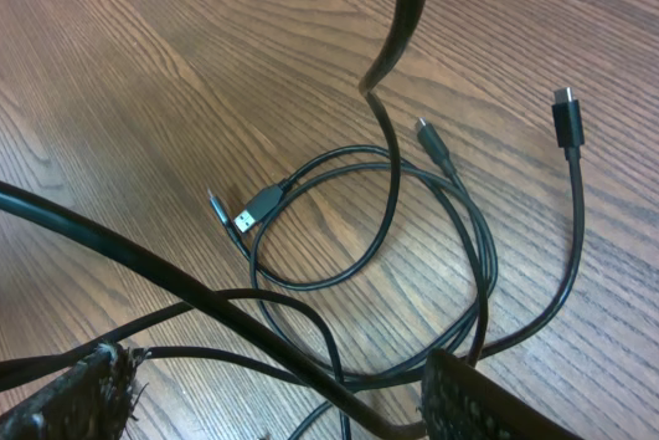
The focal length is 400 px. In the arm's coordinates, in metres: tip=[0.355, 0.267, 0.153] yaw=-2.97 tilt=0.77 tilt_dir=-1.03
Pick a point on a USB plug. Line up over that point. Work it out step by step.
USB plug: at (250, 221)
Where the gripper would land: (372, 348)
Error right in the picture ~ -0.083 m
Error up in the picture ~ 0.085 m
Picture right, in the arm's axes = (cos(yaw), sin(yaw)) = (cos(-2.97), sin(-2.97)) = (-0.985, -0.171)
Picture up, in the arm's axes = (-sin(yaw), cos(yaw)) = (0.171, -0.985)
Move = error right * picture right + error up * picture up = -0.083 * (-0.985, -0.171) + 0.085 * (0.171, -0.985) = (0.096, -0.070) m
Goal = tip + move = (0.355, 0.267) + (0.096, -0.070) = (0.451, 0.197) m
Distance to move = sqrt(0.096**2 + (-0.070)**2) = 0.119 m
Lined up before the move (within 0.02 m)? 0.119 >= 0.02, so no
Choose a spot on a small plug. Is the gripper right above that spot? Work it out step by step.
Small plug: at (566, 116)
Where the gripper would land: (372, 348)
Error right in the picture ~ 0.115 m
Error up in the picture ~ 0.123 m
Picture right, in the arm's axes = (cos(yaw), sin(yaw)) = (cos(-2.97), sin(-2.97)) = (-0.985, -0.171)
Picture up, in the arm's axes = (-sin(yaw), cos(yaw)) = (0.171, -0.985)
Move = error right * picture right + error up * picture up = 0.115 * (-0.985, -0.171) + 0.123 * (0.171, -0.985) = (-0.092, -0.141) m
Goal = tip + move = (0.355, 0.267) + (-0.092, -0.141) = (0.263, 0.126) m
Distance to move = sqrt((-0.092)**2 + (-0.141)**2) = 0.168 m
Lined up (within 0.02 m)? 0.168 >= 0.02, so no
